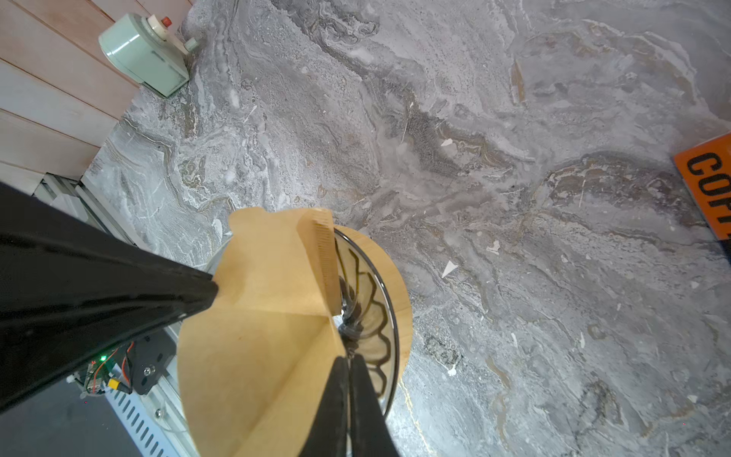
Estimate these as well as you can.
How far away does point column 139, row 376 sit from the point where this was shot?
The depth is 33.2 centimeters.
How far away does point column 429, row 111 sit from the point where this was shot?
The depth is 30.1 centimeters.
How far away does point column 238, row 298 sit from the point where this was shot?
The depth is 13.0 centimeters.
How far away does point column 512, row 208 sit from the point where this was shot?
The depth is 26.3 centimeters.
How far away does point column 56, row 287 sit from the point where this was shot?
The depth is 6.8 centimeters.
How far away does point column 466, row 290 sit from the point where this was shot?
The depth is 26.1 centimeters.
